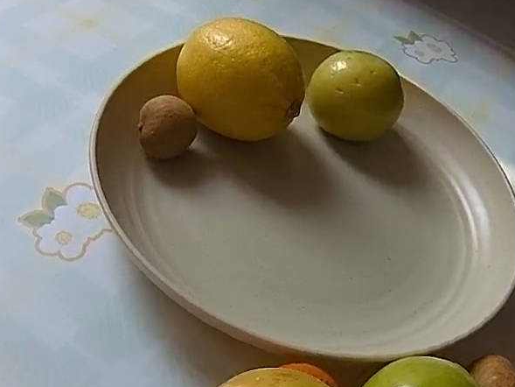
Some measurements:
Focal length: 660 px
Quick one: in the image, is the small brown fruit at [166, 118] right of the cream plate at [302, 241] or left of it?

left

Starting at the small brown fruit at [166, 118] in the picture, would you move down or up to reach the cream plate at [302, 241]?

down

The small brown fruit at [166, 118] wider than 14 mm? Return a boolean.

true

